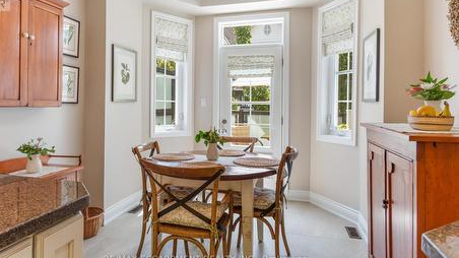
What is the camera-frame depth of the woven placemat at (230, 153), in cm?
286.7
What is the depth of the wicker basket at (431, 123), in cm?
135.7
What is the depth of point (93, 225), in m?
2.816
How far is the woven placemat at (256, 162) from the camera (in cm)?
245.3
